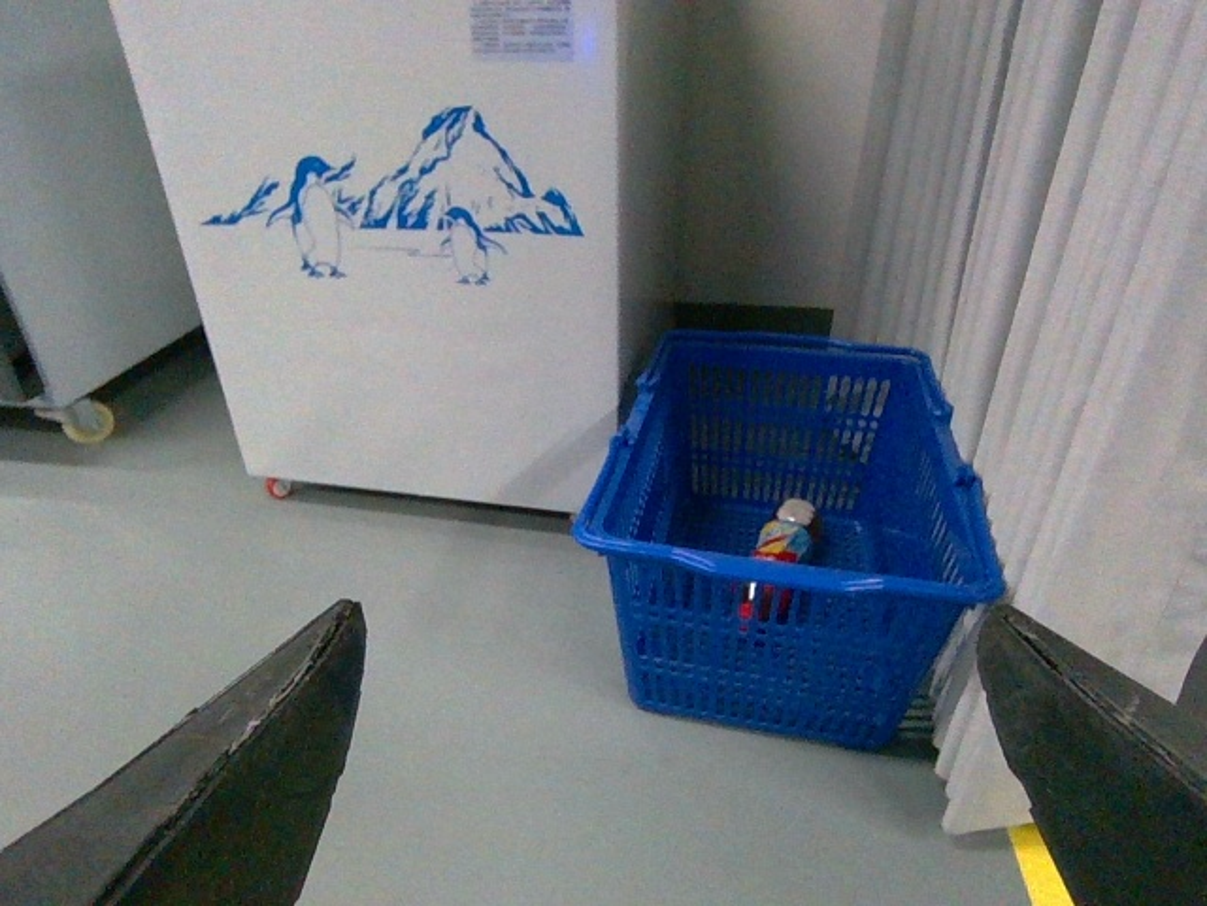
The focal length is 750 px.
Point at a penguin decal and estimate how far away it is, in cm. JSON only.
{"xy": [315, 216], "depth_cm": 77.9}
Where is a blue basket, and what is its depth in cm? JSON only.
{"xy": [747, 423], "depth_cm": 96.3}
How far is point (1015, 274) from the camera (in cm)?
60.1
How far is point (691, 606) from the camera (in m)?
0.66
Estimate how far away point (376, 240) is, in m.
0.78
